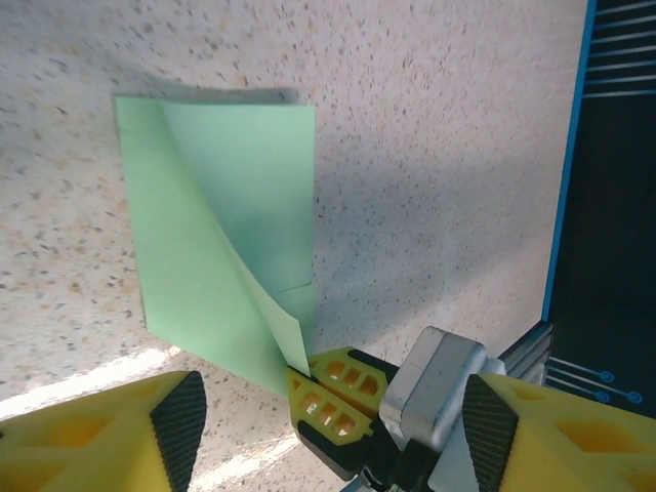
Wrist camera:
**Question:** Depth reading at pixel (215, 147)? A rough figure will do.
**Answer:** approx. 19 cm

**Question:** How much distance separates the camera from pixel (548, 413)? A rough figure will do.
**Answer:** approx. 7 cm

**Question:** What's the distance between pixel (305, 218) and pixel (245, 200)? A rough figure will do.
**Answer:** approx. 4 cm

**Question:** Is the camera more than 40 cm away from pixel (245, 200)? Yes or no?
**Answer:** no

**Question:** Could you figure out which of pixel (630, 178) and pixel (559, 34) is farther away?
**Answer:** pixel (630, 178)

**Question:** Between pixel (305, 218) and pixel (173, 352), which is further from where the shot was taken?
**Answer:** pixel (305, 218)

